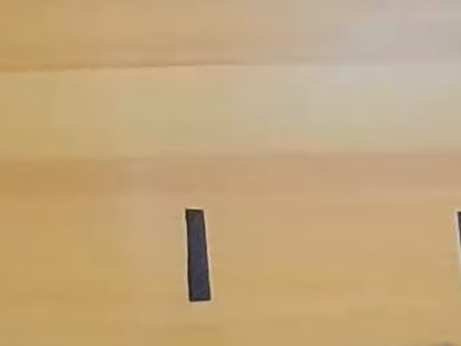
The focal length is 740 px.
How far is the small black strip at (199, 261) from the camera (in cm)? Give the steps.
Opposite edges: (195, 208), (199, 303)
Physical span ≈ 4.6 cm
Span in the image = √((199 - 195)² + (303 - 208)²) = 95 px
Depth = focal length × physical span / span in the image = 740 × 4.6 / 95 = 35.8 cm
